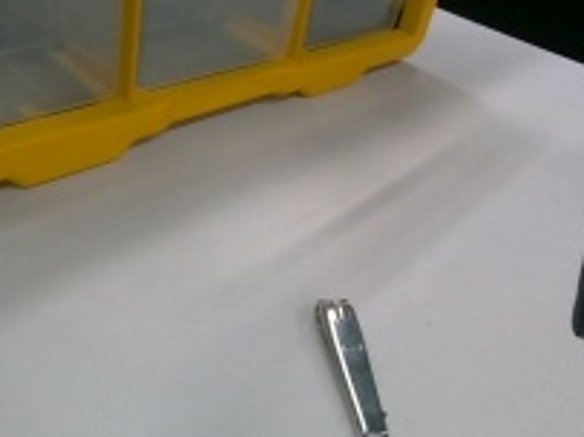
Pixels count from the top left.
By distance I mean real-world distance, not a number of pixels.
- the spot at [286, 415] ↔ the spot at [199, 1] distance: 7.8 inches
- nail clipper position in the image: [352, 372]
